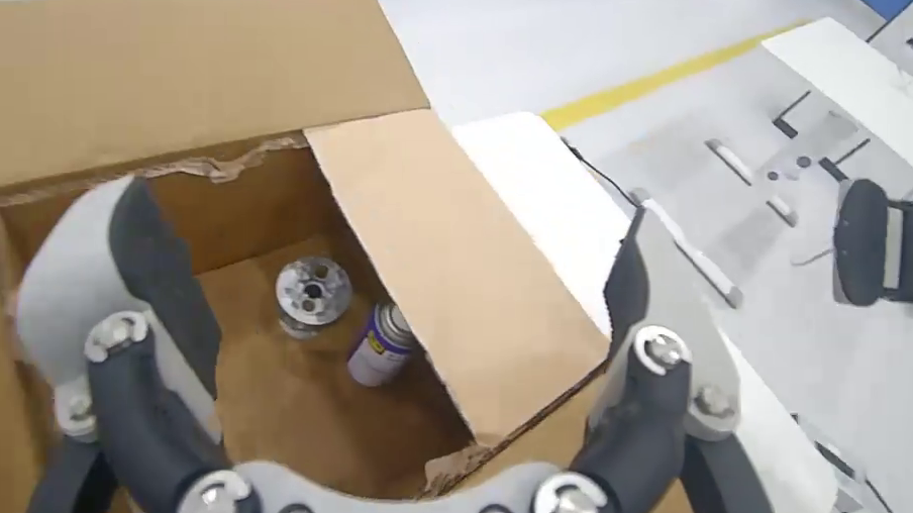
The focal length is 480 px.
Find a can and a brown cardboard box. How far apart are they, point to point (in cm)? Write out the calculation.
Can: pixel (388, 342), depth ≈ 33.3 cm
Brown cardboard box: pixel (280, 127), depth ≈ 32.2 cm
Offset across the image ≈ 16.4 cm
Depth offset = 33.3 − 32.2 = 1.1 cm
Straight-line distance = √(offset across the image² + depth offset²) = √(16.4² + 1.1²) = 16.4 cm
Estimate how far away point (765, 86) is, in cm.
266.8
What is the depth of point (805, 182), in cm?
214.1
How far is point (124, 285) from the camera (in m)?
0.082
